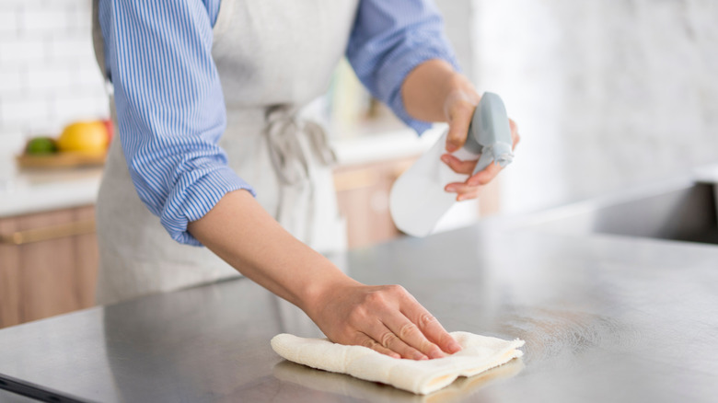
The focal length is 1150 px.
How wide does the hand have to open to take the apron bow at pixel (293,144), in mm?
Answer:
It's about 111 mm across.
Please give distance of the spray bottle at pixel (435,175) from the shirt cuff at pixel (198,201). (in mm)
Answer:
The distance is about 342 mm.
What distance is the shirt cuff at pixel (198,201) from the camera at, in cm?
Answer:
120.6 cm.
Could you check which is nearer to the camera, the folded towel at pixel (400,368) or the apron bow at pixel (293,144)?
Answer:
Pretty sure it's the folded towel.
